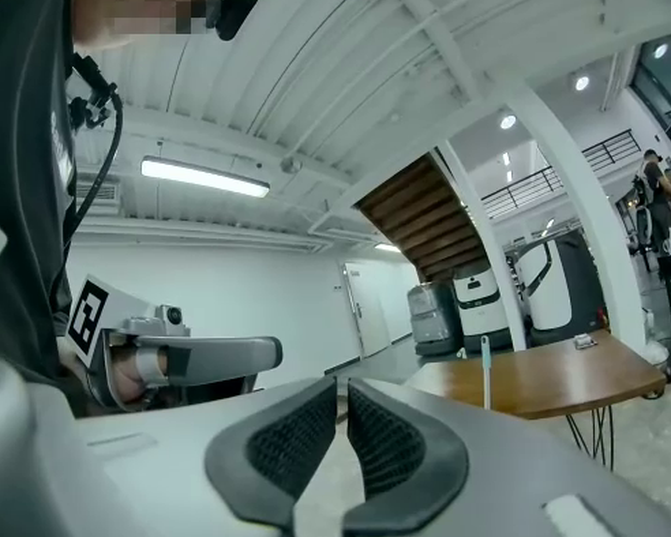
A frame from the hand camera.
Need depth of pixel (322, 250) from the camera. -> 3.88 meters.
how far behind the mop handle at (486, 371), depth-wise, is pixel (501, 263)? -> 1.00 meters.
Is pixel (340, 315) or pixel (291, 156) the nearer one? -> Pixel (291, 156).
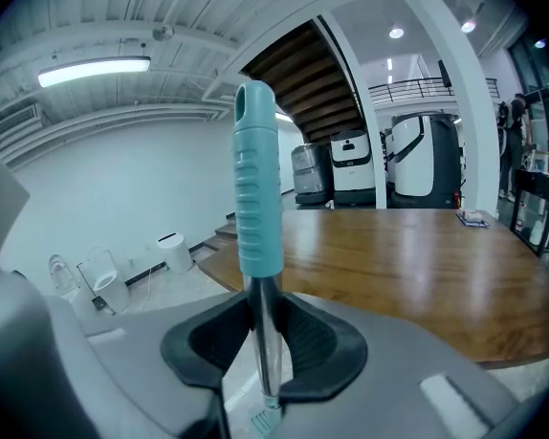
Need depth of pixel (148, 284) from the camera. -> 1.57 meters.
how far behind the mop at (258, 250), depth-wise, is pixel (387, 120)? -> 4.20 meters.
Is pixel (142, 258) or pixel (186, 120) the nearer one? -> Pixel (142, 258).
